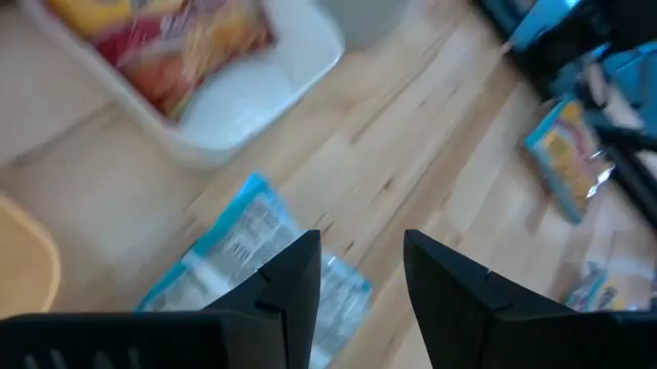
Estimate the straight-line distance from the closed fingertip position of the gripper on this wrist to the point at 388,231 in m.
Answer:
0.218

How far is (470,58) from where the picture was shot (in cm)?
44.9

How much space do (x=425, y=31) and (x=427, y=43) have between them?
0.058 feet

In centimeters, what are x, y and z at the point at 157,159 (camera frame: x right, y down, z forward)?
(-13.1, -2.1, 24.8)

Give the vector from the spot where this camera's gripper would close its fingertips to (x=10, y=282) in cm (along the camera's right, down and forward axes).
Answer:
(-16.8, 2.7, 5.2)

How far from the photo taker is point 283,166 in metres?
0.291

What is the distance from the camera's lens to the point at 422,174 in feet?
1.175

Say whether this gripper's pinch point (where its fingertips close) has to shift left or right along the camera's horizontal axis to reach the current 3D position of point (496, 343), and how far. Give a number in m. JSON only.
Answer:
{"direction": "right", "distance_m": 0.018}

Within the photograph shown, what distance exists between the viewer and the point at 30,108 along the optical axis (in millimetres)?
222

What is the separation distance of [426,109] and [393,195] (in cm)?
12.2

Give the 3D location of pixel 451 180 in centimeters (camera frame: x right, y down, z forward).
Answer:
(13.5, -0.8, 37.5)

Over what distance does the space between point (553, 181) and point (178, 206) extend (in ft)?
1.452

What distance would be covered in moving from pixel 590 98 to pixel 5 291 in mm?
658

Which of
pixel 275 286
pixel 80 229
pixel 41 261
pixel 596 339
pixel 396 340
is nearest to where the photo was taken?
pixel 596 339

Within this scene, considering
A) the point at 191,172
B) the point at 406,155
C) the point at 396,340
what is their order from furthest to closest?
the point at 406,155
the point at 396,340
the point at 191,172

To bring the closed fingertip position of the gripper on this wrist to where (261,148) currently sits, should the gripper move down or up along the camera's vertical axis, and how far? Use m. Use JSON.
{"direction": "up", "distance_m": 0.053}

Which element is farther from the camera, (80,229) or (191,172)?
(191,172)

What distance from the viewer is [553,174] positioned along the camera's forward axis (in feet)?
1.386

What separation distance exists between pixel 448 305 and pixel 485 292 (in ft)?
0.041

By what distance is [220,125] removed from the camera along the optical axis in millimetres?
269

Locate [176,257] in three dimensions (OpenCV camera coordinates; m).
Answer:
(-0.112, 0.050, 0.237)

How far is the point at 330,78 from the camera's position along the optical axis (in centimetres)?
33.7

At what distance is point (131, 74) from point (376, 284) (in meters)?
0.251

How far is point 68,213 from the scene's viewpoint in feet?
0.709

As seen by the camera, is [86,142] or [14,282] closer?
[14,282]

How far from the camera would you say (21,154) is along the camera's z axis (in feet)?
0.700

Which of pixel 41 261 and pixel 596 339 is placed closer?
pixel 596 339
